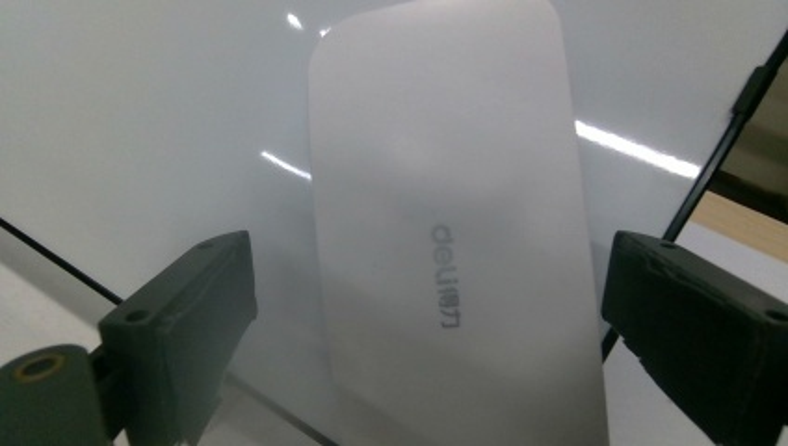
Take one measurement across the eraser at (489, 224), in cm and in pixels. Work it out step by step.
True size: about 7.3 cm
Opposite edges: (319, 240), (583, 216)
Size in pixels = sqrt((583 - 319)^2 + (240 - 216)^2) = 265 px
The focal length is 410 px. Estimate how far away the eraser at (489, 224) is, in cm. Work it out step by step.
Distance from the camera = focal length * true size / size in pixels = 410 * 7.3 / 265 = 11.3 cm
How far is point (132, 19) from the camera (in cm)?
14.0
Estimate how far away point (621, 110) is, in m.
0.107
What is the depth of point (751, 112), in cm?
10.1
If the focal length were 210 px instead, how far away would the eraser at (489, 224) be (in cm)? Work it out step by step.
Distance from the camera = focal length * true size / size in pixels = 210 * 7.3 / 265 = 5.8 cm
